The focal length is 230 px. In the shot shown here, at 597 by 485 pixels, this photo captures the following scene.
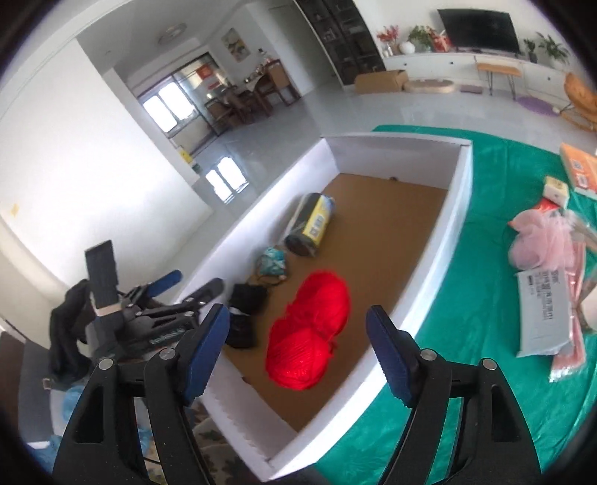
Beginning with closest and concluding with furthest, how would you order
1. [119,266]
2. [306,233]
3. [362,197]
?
1. [306,233]
2. [362,197]
3. [119,266]

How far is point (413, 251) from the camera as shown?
0.932 ft

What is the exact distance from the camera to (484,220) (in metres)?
0.253

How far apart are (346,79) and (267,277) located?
344.5 centimetres

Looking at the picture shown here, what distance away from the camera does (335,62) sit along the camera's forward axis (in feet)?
8.197

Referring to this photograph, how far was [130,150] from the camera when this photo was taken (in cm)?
148.6

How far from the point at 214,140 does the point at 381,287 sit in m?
4.849

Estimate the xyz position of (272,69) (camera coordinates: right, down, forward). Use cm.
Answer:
(-41.1, -303.4, 308.0)

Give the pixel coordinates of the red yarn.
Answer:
(308, 332)

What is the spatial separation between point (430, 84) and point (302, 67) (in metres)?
2.528

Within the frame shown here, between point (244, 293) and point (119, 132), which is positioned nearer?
point (244, 293)

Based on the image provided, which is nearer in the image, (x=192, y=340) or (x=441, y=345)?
(x=192, y=340)

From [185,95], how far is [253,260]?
5370 mm

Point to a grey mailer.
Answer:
(545,310)

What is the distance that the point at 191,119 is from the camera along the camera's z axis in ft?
13.667

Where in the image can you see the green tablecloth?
(466,299)

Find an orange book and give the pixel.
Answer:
[580, 172]

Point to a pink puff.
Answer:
[541,243]

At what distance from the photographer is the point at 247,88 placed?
3.335m

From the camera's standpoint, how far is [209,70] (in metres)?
3.856

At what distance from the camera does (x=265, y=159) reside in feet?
7.513

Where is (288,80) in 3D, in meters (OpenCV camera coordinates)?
(-0.140, -2.926, 3.312)
